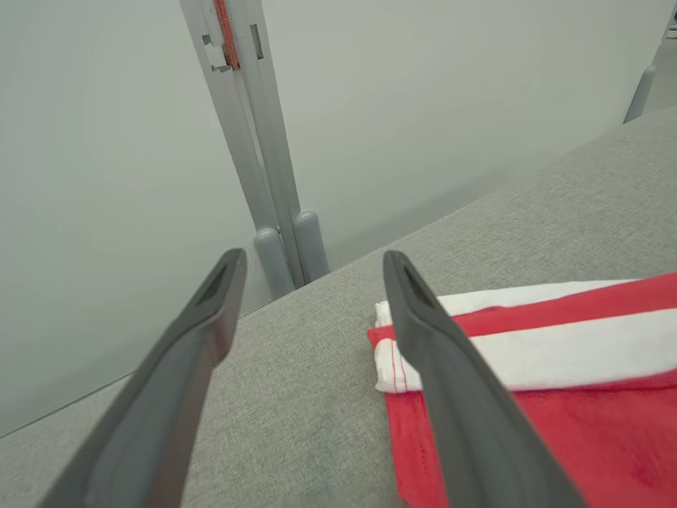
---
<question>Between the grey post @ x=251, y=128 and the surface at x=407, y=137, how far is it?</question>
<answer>Approx. 9.9 inches.</answer>
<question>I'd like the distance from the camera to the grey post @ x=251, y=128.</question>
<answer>Approx. 16.2 inches.</answer>
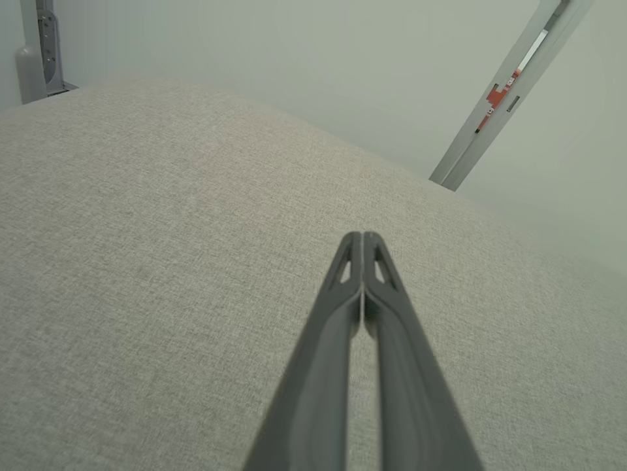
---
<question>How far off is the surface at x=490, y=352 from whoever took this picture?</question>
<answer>Approx. 9.4 inches.</answer>
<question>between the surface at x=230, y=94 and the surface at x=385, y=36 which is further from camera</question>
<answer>The surface at x=385, y=36.</answer>
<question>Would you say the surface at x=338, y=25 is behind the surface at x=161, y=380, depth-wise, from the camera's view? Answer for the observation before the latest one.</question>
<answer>Yes.</answer>
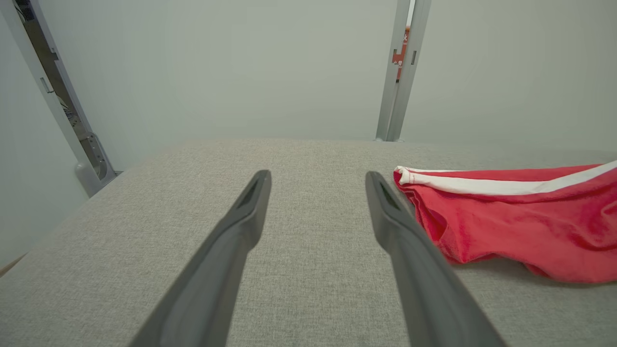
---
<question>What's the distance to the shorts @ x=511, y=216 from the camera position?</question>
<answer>Approx. 9.3 inches.</answer>
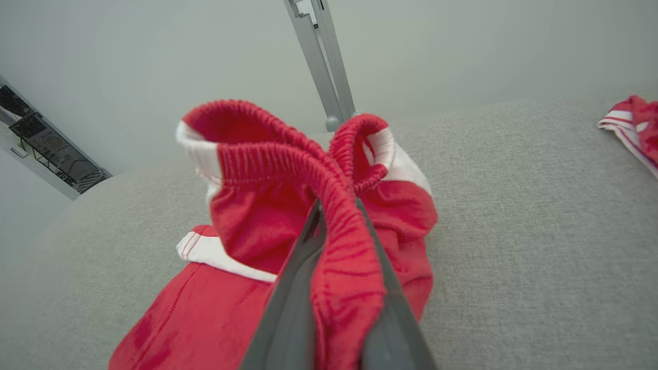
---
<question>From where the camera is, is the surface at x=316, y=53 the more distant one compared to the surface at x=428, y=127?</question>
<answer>Yes.</answer>
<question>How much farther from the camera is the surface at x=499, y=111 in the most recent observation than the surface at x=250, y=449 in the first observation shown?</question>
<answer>4.6 inches.</answer>
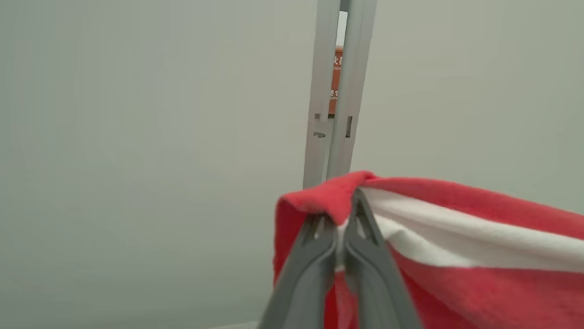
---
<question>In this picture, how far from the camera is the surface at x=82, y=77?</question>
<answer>Approx. 16.7 inches.</answer>
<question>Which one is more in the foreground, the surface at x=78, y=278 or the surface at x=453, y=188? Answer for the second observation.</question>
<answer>The surface at x=78, y=278.</answer>
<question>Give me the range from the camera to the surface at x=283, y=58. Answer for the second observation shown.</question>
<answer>Approx. 27.1 inches.</answer>
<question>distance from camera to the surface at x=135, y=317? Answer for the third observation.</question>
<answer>Approx. 7.0 inches.</answer>
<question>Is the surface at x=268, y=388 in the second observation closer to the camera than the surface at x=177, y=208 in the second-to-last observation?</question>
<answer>Yes.</answer>
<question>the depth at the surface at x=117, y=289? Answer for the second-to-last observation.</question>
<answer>Approx. 10.1 inches.</answer>
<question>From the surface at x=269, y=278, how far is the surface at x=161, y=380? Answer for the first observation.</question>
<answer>Approx. 20.1 inches.</answer>
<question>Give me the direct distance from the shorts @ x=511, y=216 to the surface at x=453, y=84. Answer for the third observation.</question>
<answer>Approx. 21.6 inches.</answer>
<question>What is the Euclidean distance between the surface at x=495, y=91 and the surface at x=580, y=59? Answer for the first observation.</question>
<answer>Approx. 8.2 inches.</answer>
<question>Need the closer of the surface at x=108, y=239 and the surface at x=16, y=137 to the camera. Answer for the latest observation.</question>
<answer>The surface at x=16, y=137.</answer>
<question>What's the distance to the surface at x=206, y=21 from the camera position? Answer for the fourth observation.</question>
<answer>Approx. 21.2 inches.</answer>
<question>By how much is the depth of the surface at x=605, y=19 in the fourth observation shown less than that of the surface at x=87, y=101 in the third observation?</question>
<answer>12.9 inches.</answer>
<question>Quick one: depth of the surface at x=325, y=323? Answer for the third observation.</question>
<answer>Approx. 7.0 inches.</answer>
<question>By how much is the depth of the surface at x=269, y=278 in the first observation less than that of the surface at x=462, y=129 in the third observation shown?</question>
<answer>6.4 inches.</answer>
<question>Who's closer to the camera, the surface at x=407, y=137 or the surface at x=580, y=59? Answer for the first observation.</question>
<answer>The surface at x=407, y=137.</answer>
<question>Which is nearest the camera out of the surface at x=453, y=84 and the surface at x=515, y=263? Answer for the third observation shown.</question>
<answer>The surface at x=515, y=263.</answer>
